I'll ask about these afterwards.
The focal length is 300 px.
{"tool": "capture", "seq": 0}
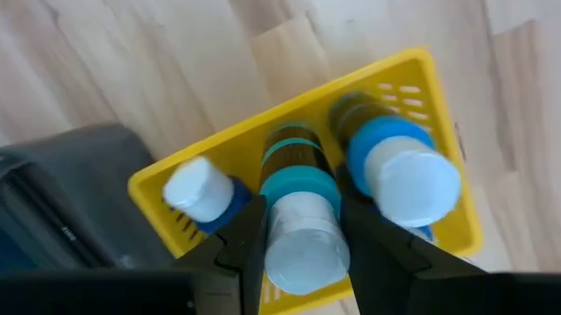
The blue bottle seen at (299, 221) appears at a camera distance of 91 millimeters.
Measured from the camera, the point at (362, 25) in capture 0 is 176 millimeters away.
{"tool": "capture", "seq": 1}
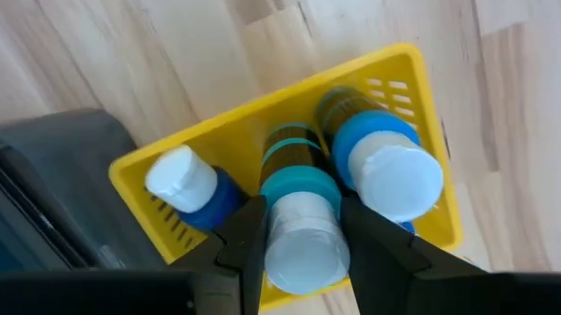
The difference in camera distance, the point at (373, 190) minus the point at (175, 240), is -69 millimeters.
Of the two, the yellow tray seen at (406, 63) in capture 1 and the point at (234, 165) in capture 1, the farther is the point at (234, 165) in capture 1.
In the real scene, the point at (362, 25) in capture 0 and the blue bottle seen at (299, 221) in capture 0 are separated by 136 millimeters, point to point.
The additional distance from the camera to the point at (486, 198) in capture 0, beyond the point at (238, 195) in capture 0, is 58 millimeters.
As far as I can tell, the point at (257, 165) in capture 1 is 204 millimeters from the camera.
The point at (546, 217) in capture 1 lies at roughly 221 millimeters from the camera.
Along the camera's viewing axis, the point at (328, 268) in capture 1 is 91 millimeters out.
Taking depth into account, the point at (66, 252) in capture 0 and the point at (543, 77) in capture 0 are 352 millimeters apart.
